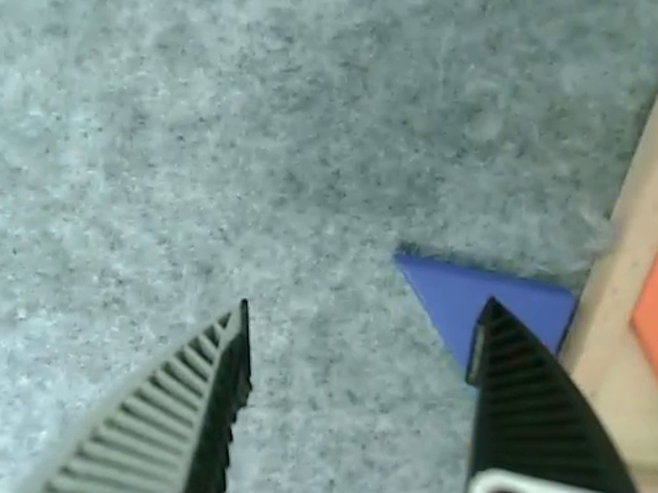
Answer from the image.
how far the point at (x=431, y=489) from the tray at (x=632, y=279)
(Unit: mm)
about 81 millimetres
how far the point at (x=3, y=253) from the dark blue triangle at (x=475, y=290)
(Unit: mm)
about 119 millimetres
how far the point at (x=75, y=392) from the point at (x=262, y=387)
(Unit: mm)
about 52 millimetres
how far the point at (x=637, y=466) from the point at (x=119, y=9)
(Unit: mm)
about 180 millimetres
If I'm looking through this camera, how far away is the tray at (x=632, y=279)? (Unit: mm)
about 149 millimetres
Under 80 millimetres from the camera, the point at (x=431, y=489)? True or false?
false
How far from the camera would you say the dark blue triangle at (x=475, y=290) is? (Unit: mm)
about 150 millimetres
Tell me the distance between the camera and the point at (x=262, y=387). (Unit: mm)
about 162 millimetres
